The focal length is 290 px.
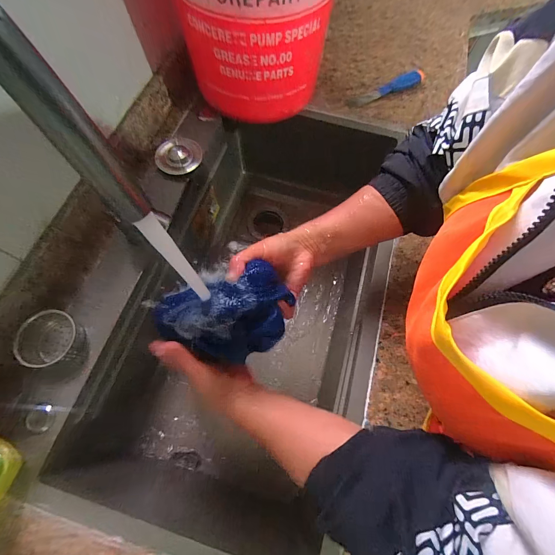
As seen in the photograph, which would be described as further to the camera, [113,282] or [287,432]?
[113,282]

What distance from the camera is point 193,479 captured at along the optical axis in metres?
0.50

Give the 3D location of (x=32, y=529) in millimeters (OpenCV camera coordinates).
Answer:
(-282, 290, 328)

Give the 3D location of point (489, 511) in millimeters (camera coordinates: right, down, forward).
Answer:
(118, 131, 159)

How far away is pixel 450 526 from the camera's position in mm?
177

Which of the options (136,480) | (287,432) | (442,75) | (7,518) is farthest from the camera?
(442,75)

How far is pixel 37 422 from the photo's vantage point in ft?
1.21

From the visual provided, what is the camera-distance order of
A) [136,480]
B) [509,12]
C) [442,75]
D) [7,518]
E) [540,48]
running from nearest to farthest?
[540,48], [7,518], [136,480], [442,75], [509,12]

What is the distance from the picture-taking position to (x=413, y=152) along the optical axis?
1.016ft

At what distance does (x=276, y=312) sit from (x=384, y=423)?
22.1 centimetres

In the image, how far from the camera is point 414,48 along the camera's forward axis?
670mm

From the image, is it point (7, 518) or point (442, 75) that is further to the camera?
point (442, 75)

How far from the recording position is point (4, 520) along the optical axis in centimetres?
32.9

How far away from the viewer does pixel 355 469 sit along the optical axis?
232 mm

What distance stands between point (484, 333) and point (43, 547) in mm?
496

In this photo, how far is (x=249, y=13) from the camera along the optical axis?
39.6cm

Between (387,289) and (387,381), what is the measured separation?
0.450 feet

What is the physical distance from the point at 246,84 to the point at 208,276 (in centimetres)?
37.6

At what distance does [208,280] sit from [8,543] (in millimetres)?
373

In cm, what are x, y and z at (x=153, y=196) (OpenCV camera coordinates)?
(-22.2, -14.5, 51.2)

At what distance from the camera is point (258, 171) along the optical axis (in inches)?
28.71

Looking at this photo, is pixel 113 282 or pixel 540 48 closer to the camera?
pixel 540 48

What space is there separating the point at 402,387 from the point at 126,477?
0.43 meters
